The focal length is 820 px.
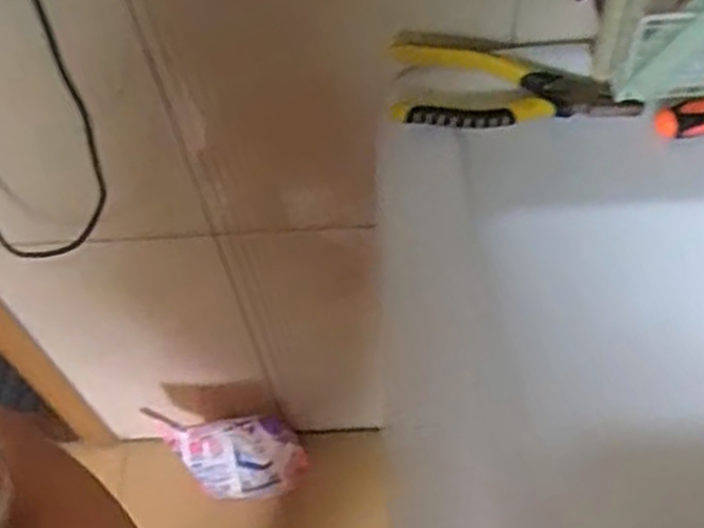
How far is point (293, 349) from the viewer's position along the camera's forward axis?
1143mm

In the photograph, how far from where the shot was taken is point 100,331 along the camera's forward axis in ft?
3.559

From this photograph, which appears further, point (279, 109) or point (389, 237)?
point (279, 109)

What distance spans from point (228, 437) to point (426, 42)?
72.6 cm

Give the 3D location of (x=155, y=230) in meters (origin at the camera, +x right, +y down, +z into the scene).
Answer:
(-0.212, -0.036, 0.897)

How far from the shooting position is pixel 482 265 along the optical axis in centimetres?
65.8

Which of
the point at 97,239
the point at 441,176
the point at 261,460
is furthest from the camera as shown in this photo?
the point at 261,460

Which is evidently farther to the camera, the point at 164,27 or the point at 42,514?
the point at 164,27

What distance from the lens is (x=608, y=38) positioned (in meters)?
0.526

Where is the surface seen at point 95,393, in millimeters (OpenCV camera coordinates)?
(-377, 191, 1225)

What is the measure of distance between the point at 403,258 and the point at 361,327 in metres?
0.436

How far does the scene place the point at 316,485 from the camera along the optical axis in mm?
1318

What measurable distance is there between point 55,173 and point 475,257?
0.450 meters

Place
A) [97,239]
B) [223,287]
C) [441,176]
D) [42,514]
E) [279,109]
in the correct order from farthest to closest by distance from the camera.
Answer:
[223,287] > [97,239] > [279,109] > [441,176] > [42,514]

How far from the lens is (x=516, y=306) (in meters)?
0.668

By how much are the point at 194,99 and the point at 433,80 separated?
252 millimetres

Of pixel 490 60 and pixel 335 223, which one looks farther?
pixel 335 223

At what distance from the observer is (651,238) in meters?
0.606

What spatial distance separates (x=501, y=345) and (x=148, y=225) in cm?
41.3

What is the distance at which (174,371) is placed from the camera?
3.874 ft

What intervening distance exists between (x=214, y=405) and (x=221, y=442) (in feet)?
0.239

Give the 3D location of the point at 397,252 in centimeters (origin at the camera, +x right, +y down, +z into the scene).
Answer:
(3.8, -0.9, 68.7)

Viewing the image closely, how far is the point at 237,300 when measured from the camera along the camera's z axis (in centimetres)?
103.2
